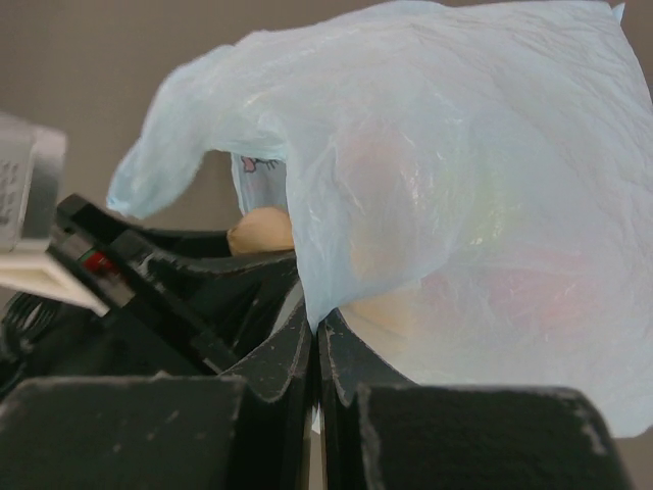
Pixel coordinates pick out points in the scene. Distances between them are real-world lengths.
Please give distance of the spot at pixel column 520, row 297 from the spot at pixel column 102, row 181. 424 millimeters
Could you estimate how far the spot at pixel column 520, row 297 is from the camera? 322 millimeters
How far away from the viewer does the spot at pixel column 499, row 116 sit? 322 millimeters
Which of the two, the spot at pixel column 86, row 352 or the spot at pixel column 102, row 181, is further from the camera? The spot at pixel column 102, row 181
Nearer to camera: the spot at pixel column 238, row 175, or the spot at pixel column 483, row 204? The spot at pixel column 483, row 204
